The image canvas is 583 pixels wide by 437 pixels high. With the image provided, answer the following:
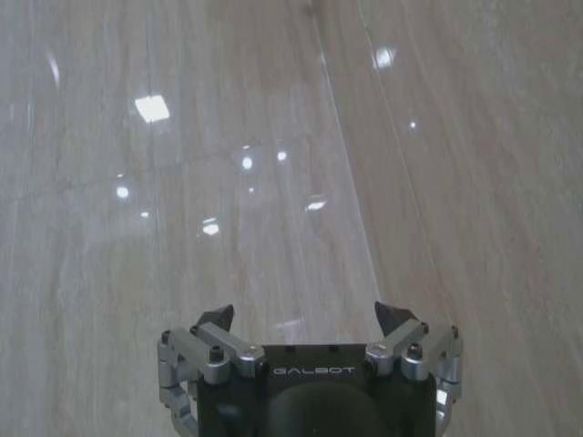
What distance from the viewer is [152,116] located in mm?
691

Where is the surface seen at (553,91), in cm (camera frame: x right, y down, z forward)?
(21.3, -8.1, 24.0)

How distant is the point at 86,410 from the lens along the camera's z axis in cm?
52.0

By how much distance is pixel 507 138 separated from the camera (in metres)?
0.289

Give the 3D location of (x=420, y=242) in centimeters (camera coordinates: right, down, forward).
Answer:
(20.5, 2.3, 47.7)

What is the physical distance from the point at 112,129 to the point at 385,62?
1.974ft

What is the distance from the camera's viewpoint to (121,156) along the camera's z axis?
2.173ft

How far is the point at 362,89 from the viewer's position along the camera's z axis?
24.05 inches

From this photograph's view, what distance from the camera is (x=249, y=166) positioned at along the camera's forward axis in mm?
681

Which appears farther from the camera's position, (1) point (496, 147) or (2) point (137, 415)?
(2) point (137, 415)

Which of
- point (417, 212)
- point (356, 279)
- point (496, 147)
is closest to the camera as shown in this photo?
point (496, 147)

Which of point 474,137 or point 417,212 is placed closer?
point 474,137

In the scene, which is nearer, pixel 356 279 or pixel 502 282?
pixel 502 282

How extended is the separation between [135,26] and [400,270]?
2.537ft

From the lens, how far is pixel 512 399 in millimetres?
326

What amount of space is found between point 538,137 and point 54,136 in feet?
2.849

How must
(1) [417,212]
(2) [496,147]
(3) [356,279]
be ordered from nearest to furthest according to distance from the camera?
(2) [496,147]
(1) [417,212]
(3) [356,279]

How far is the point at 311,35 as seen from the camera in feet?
2.579

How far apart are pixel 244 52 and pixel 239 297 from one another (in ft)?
1.545

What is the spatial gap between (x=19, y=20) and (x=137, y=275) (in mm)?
604

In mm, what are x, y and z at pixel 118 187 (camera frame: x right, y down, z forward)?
(-381, -59, 643)

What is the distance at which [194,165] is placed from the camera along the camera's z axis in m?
0.672

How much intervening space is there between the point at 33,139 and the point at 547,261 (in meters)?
0.926
